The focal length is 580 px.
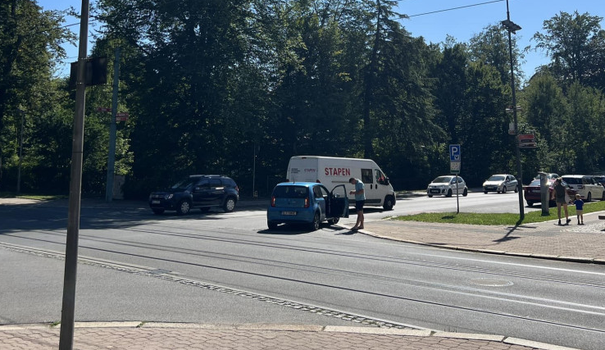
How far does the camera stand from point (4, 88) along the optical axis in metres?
41.1

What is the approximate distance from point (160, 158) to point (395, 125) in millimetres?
24155

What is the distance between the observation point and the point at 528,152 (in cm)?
6172

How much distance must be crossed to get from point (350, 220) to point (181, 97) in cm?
1696

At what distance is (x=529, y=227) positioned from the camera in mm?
19613

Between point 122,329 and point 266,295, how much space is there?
2.60 m

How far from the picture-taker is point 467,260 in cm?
1295

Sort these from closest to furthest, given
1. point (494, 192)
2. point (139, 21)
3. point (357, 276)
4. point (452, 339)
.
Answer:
point (452, 339)
point (357, 276)
point (139, 21)
point (494, 192)

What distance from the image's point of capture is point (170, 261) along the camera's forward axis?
11.9m

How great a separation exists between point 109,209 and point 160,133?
26.3 feet

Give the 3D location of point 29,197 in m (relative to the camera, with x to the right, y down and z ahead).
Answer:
(-16.94, 1.38, 36.18)

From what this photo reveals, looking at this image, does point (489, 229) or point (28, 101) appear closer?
point (489, 229)

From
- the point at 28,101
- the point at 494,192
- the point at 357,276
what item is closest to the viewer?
the point at 357,276

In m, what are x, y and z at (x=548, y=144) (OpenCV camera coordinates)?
(29.16, -3.59, 68.84)

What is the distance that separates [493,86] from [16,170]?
4658cm

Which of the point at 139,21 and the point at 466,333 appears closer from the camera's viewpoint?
the point at 466,333

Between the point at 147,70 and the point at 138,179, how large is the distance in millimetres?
6865

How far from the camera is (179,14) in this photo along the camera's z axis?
110 feet

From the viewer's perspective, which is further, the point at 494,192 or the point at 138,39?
the point at 494,192

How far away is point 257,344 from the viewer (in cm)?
593

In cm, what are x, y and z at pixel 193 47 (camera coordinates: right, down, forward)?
(-640, -748, 3405)

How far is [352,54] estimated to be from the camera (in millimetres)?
50533

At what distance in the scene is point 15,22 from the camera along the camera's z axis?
39.7 meters
